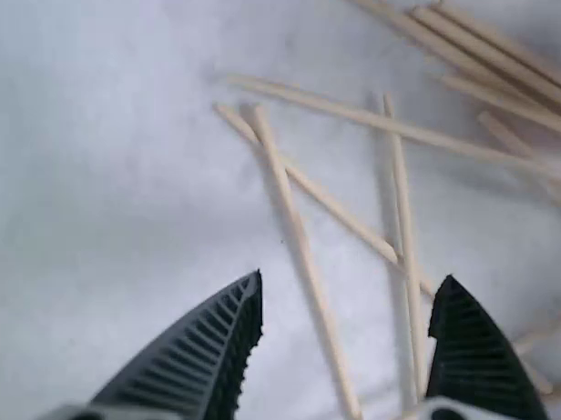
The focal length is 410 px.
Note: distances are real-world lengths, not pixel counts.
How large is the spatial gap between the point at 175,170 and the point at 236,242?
0.043m

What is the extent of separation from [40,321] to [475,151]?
21.5cm

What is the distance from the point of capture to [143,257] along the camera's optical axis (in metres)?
0.193

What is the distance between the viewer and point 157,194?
0.190 m

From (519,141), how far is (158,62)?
161 millimetres

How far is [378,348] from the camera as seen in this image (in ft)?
0.612

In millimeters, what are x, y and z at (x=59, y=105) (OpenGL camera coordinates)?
(-102, 48, -192)

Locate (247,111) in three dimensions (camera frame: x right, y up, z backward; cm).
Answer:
(-1.5, 4.4, -18.3)

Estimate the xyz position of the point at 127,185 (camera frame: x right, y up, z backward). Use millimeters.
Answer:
(-71, 12, -190)

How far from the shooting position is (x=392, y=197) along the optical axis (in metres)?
0.180

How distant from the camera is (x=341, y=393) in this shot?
19.1cm

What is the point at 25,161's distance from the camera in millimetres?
195

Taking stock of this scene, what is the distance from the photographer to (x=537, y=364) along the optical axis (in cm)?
18.2

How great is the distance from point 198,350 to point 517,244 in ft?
0.482

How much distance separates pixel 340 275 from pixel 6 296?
0.527ft

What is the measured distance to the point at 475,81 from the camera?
0.172 metres

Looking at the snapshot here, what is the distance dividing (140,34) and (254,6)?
0.053m

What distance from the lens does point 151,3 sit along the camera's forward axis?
186 millimetres
